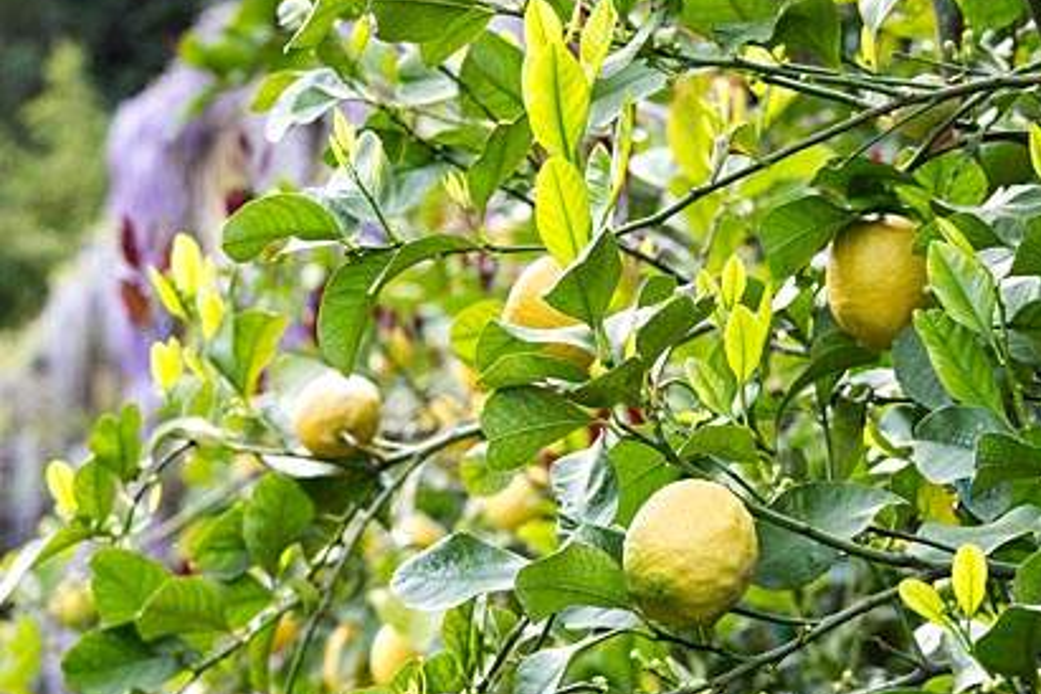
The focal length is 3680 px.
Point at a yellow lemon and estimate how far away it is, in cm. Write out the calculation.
Pixel: (690, 553)
Edges: (667, 626), (715, 482)
Size in pixels = √((715 − 667)² + (626 − 482)²) = 152 px
True size ≈ 7.2 cm
Distance = focal length × true size ÷ size in pixels = 3680 × 7.2 ÷ 152 = 174.3 cm
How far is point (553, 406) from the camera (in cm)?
178.7
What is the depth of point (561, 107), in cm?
177.9
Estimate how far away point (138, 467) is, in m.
2.392
